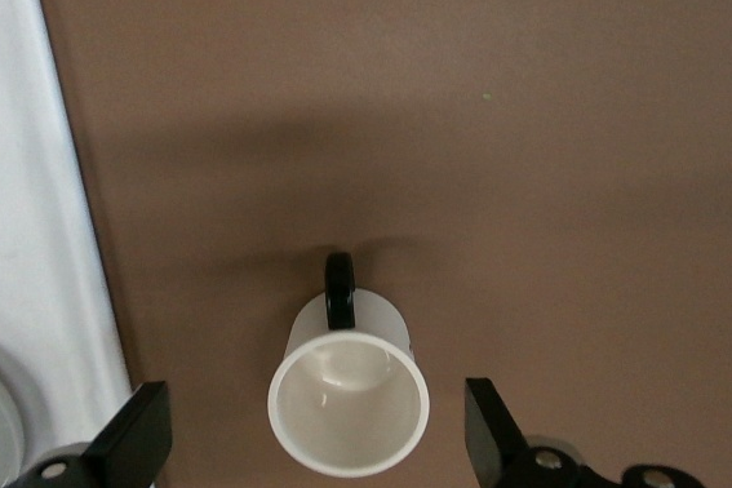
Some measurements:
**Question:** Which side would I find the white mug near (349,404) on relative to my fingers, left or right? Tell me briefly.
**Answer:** Aligning the TCP with the white mug near (349,404) requires a shift to the right.

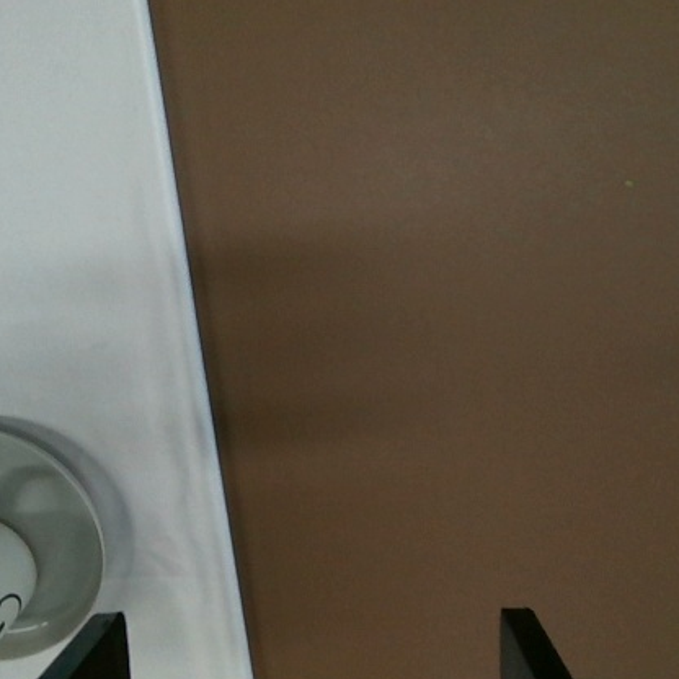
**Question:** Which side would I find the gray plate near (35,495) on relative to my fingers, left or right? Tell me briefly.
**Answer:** Aligning the TCP with the gray plate near (35,495) requires a shift to the left.

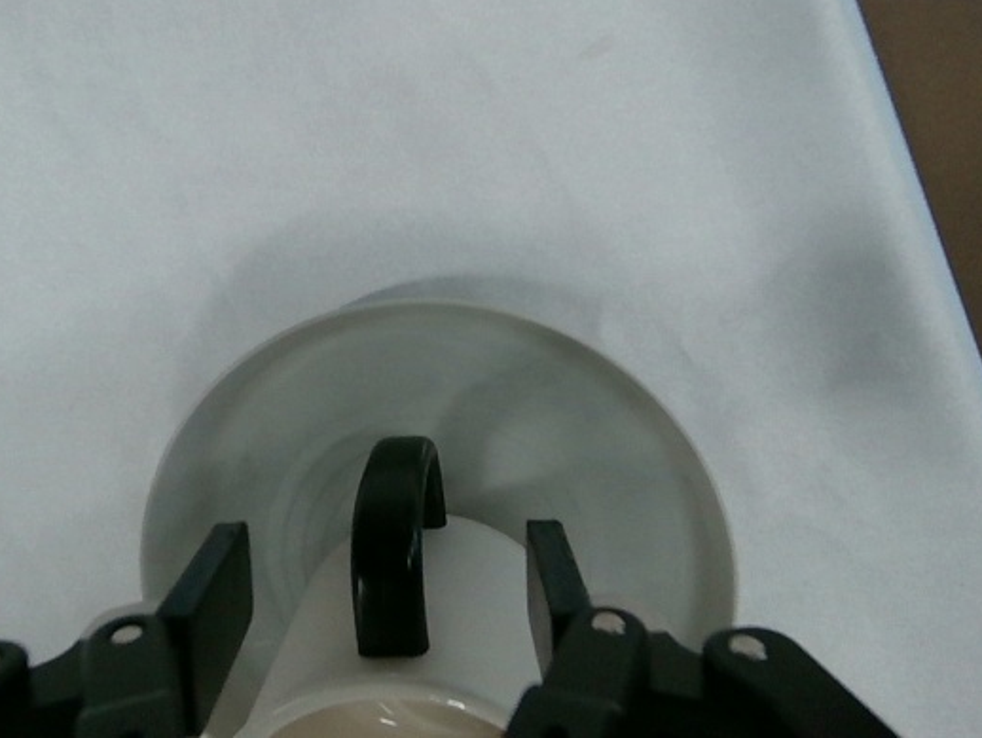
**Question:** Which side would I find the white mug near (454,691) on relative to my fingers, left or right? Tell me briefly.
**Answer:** Aligning the TCP with the white mug near (454,691) requires a shift to the right.

